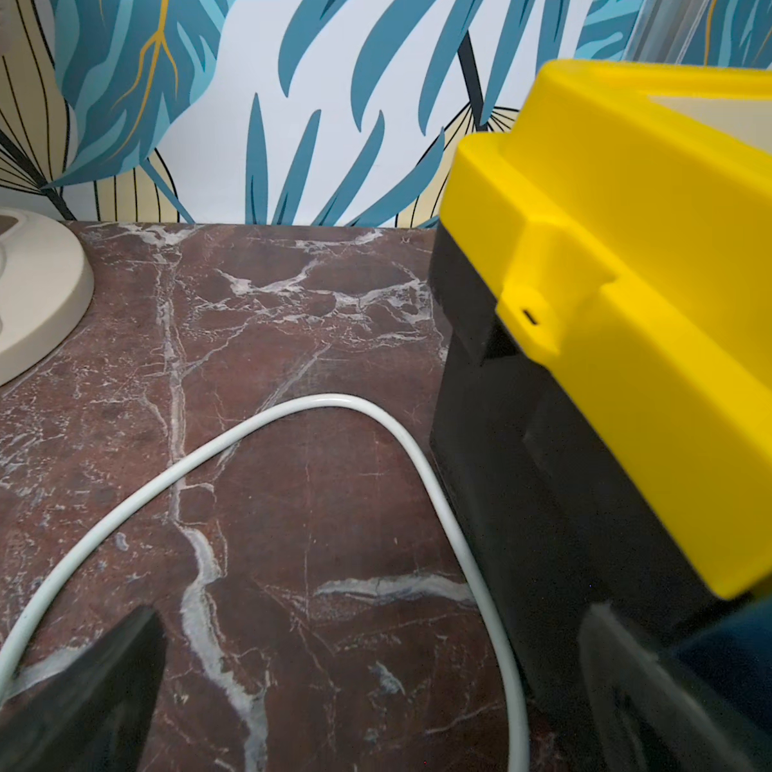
Centering the tool tip on the yellow toolbox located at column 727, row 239 calls for a sideways translation of 6.5 centimetres right.
The yellow toolbox appears at a camera distance of 8.0 centimetres.
